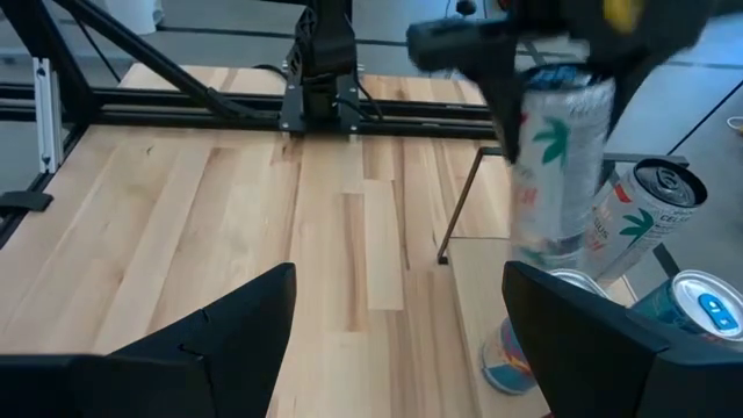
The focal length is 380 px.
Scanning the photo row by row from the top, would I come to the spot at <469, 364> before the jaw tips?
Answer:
no
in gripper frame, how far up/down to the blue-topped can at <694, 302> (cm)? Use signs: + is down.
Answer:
+9.2
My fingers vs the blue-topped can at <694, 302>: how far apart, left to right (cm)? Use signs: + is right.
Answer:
+21.3
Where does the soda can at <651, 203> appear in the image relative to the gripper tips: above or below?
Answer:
above
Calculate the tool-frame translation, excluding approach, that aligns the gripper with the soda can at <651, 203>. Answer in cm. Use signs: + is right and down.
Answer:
(+21.0, +4.1)
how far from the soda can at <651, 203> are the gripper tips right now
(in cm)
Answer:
27.8
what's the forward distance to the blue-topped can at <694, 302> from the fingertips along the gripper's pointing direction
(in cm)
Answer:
12.2
